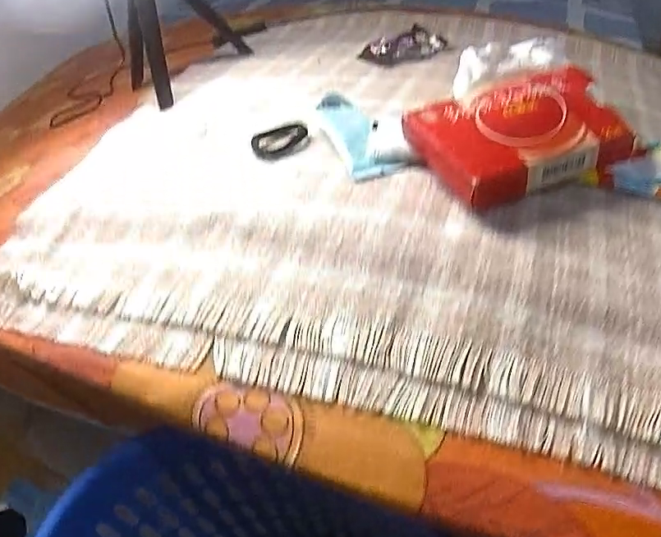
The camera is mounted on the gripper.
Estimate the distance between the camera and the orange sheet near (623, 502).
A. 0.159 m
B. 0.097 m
A
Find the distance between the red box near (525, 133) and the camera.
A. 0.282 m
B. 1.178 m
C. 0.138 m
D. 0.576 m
A
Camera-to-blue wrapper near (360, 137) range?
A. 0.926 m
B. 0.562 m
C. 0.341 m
C
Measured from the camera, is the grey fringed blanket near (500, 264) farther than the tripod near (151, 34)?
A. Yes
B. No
B
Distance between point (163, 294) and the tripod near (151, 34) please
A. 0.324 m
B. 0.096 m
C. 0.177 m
A
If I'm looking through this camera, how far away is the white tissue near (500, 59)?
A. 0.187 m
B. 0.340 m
B
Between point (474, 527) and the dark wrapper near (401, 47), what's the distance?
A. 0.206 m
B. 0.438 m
B
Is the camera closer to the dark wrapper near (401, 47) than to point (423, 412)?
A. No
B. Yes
A
